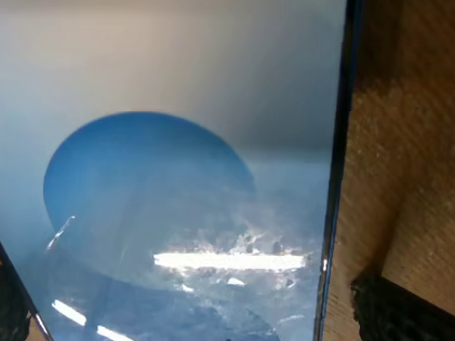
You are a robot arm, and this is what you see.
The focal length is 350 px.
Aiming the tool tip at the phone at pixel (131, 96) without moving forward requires 1.2 cm left and 5.5 cm up.
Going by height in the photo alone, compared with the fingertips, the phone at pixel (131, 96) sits higher.
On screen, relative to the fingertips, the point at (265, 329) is lower.
